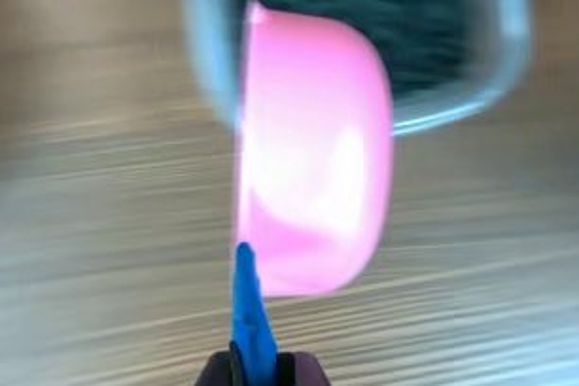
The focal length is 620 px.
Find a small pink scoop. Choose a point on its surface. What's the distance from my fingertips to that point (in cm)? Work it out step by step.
Where the fingertips would meet: at (265, 383), depth ≈ 9.5 cm
Small pink scoop: at (316, 122), depth ≈ 12.9 cm
Forward = object depth − fingertip depth = 12.9 − 9.5 = 3.4 cm
Right of the fingertips ≈ 1.1 cm
Down from the fingertips ≈ -4.2 cm
Total distance = √(forward² + right² + down²) = √(3.4² + 1.1² + (-4.2)²) = 5.5 cm
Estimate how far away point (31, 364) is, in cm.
37.2
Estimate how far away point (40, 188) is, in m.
0.365
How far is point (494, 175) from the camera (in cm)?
38.8
